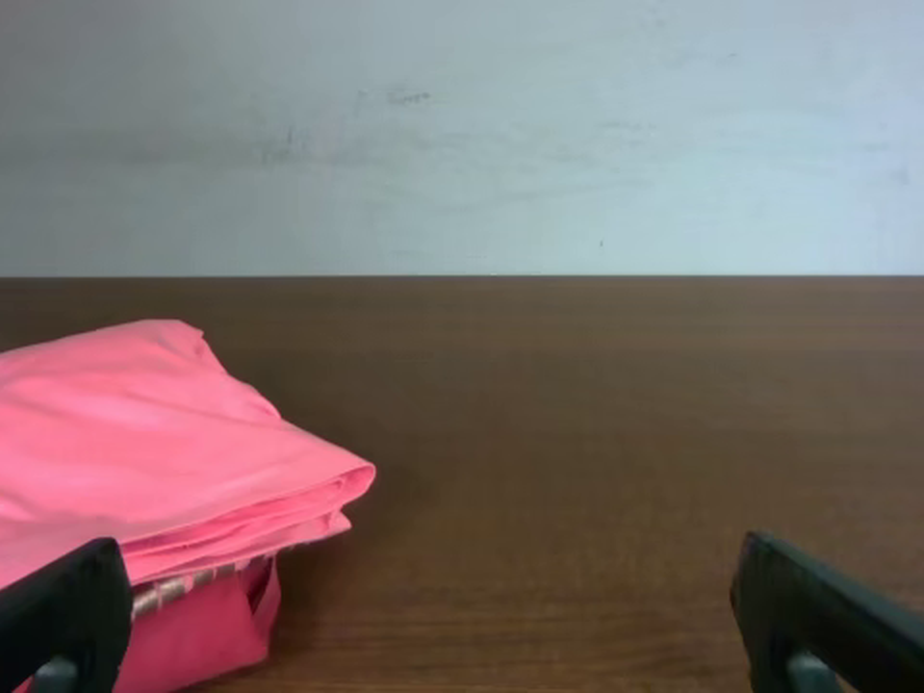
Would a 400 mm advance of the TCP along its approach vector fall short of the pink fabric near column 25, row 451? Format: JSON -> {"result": false}
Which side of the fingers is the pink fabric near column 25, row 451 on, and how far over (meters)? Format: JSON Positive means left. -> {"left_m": 0.179}
